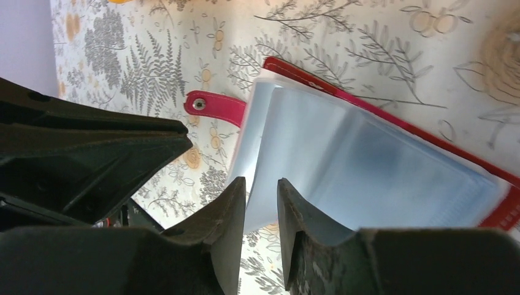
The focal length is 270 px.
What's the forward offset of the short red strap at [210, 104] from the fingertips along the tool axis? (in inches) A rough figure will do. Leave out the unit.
3
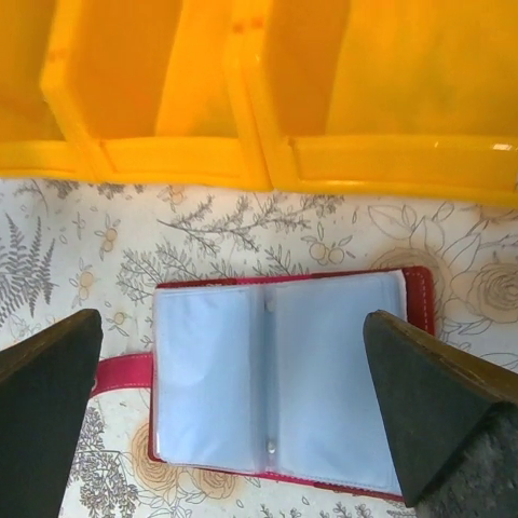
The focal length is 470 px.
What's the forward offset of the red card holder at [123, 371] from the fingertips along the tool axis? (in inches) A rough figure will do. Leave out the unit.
2
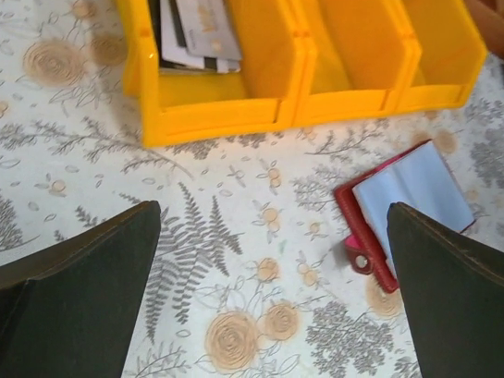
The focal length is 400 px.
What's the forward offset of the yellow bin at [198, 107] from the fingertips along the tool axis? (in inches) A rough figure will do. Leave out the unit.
5
